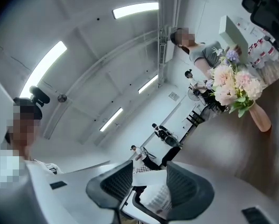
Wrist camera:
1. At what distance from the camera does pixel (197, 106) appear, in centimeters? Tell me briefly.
Relative to the camera, pixel (197, 106) sits at a depth of 364.8 cm.
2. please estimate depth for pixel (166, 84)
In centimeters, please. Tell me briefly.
The estimated depth of pixel (166, 84) from the camera is 438.1 cm.
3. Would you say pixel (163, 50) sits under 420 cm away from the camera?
Yes.
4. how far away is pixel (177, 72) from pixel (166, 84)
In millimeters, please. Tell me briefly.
As the crow flies, pixel (166, 84) to pixel (177, 72) is 993 mm.
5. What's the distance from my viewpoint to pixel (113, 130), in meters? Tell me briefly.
Pixel (113, 130) has a depth from the camera of 3.809 m.
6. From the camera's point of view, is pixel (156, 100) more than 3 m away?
Yes.
